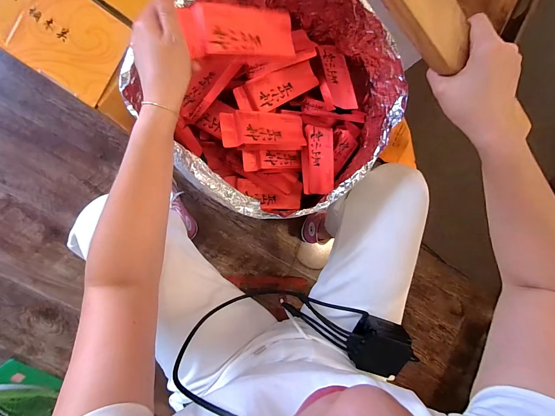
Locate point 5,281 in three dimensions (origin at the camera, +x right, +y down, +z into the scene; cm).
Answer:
(-70.7, 19.2, 71.8)

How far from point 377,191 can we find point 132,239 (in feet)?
1.206

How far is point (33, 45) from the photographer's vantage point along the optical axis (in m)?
0.473

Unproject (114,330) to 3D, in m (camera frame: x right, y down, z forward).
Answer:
(-0.158, 0.119, 0.269)

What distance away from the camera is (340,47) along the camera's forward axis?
0.499m

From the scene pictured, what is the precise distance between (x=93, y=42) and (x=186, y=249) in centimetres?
39.4

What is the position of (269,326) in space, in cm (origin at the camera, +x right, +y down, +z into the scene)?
(-1.5, 22.5, 52.5)

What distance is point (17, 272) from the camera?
726mm

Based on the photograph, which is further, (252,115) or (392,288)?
(392,288)

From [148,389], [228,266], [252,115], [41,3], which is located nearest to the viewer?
[148,389]

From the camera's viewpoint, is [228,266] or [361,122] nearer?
[361,122]

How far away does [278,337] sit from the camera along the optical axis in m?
0.453

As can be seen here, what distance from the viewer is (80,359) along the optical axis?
249mm

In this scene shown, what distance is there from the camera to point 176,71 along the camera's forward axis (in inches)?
11.88

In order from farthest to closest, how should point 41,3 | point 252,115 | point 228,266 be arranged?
1. point 228,266
2. point 41,3
3. point 252,115

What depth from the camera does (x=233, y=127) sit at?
0.418m

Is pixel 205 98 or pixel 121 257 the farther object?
pixel 205 98

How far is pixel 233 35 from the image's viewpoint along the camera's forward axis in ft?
1.110

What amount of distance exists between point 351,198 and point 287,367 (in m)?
0.295

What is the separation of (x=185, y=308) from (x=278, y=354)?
157 millimetres

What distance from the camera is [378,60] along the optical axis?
435mm

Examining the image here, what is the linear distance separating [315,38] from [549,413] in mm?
571

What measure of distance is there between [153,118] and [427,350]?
1.125m
